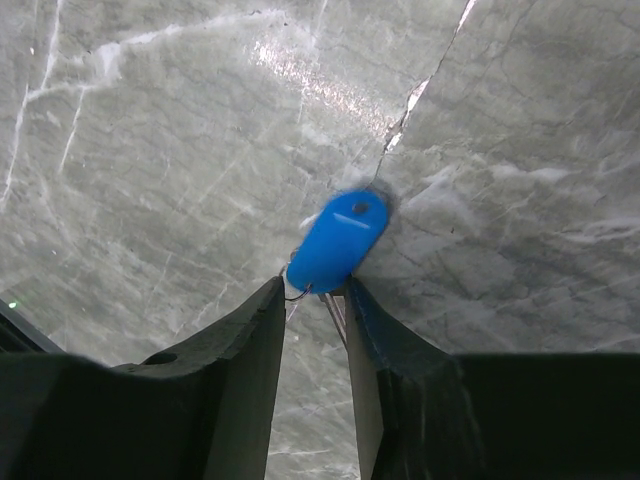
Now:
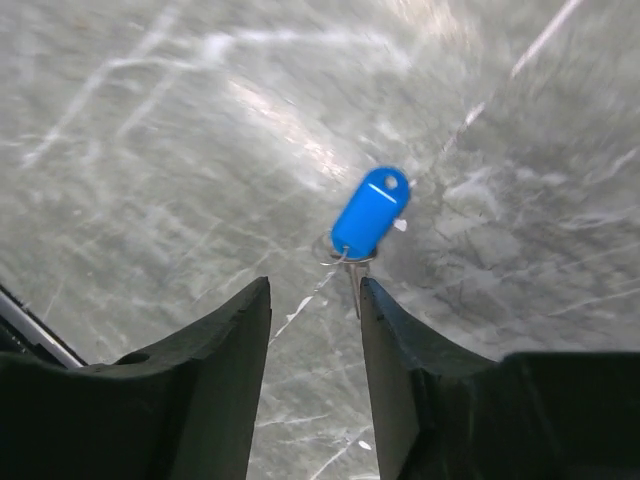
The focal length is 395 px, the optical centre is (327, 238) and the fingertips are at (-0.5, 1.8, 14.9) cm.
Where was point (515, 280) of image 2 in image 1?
[515, 312]
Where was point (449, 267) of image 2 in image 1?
[426, 297]
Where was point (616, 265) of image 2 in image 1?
out of view
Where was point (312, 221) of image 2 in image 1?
[260, 250]
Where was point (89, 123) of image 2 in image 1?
[30, 162]
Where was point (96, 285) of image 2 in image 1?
[92, 319]
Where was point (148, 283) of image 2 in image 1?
[132, 317]
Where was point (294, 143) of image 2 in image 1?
[216, 162]
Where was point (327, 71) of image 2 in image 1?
[226, 67]
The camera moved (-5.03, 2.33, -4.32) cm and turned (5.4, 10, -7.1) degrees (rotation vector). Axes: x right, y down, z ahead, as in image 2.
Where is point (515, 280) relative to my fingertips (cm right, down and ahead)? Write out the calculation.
Match in image 1: (515, 312)
Lens distortion: small
Without the rotation = (515, 312) rotated by (-5.4, -10, 7.1) degrees = (428, 363)
Parallax in x = 428 − 515 = -87 px
Pixels from centre = 428 − 327 = 101 px
Depth = (focal length × move right − pixels from centre × move ahead) ÷ parallax = (395 × (-5.03) − 101 × (-4.32)) ÷ (-87) = (-1986.85 − (-436.32)) ÷ (-87) = -1550.53 ÷ (-87) = 17.8 cm
Right of the camera = (x − centre x) × depth ÷ focal length = (515 − 327) × 17.8 ÷ 395 = 8.5 cm
Down from the camera = (y − centre y) × depth ÷ focal length = (280 − 238) × 17.8 ÷ 395 = 1.9 cm
Offset = (right, down, depth) − fingertips = (8.5, 1.9, 17.8) − (-0.5, 1.8, 14.9) = (9.0, 0.1, 2.9) cm
Would the fingertips close on that exact spot? no
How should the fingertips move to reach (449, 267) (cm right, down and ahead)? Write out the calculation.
Match in image 1: (426, 297)
Lens distortion: small
Without the rotation = (426, 297) rotated by (-5.4, -10, 7.1) degrees = (346, 341)
Parallax in x = 346 − 449 = -103 px
Pixels from centre = 346 − 327 = 19 px
Depth = (focal length × move right − pixels from centre × move ahead) ÷ parallax = (395 × (-5.03) − 19 × (-4.32)) ÷ (-103) = (-1986.85 − (-82.08)) ÷ (-103) = -1904.77 ÷ (-103) = 18.5 cm
Right of the camera = (x − centre x) × depth ÷ focal length = (449 − 327) × 18.5 ÷ 395 = 5.7 cm
Down from the camera = (y − centre y) × depth ÷ focal length = (267 − 238) × 18.5 ÷ 395 = 1.4 cm
Offset = (right, down, depth) − fingertips = (5.7, 1.4, 18.5) − (-0.5, 1.8, 14.9) = (6.2, -0.4, 3.6) cm
Would the fingertips close on that exact spot? no
